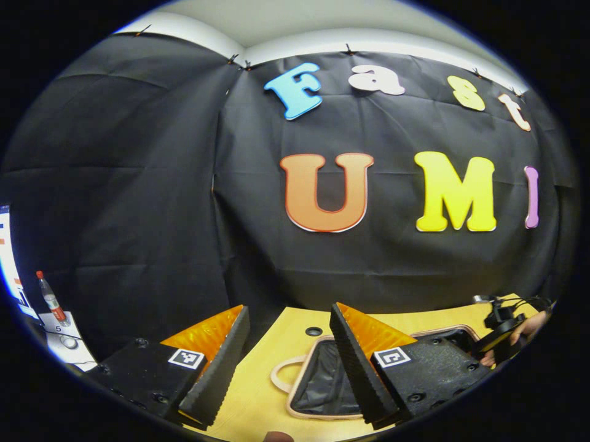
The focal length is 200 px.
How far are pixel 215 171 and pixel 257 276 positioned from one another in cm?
45.1

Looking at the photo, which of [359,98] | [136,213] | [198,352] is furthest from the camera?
[359,98]

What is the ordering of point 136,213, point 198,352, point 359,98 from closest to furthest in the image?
1. point 198,352
2. point 136,213
3. point 359,98

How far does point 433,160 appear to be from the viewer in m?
0.479

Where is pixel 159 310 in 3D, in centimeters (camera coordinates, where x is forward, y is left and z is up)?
(43.1, 41.0, -30.5)

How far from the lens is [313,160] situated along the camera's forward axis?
2.015 feet

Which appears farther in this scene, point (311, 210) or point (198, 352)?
point (311, 210)

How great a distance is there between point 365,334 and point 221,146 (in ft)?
2.405

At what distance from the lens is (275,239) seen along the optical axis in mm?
634

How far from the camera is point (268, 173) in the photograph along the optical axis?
2.103ft

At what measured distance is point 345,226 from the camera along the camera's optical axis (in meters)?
0.575

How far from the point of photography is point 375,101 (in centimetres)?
53.1

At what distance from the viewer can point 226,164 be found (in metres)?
0.632

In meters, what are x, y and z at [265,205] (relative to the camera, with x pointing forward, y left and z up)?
(0.633, 0.097, 0.058)

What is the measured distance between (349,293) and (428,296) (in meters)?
0.300

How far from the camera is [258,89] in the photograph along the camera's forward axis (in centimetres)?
65.3

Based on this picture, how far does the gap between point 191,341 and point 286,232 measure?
1.820 ft

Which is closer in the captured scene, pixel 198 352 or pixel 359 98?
pixel 198 352

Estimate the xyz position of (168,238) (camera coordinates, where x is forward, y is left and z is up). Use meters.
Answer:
(0.494, 0.376, -0.057)

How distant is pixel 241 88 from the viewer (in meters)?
0.633

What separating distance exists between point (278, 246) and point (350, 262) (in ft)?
0.787

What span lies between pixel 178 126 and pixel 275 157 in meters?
0.368
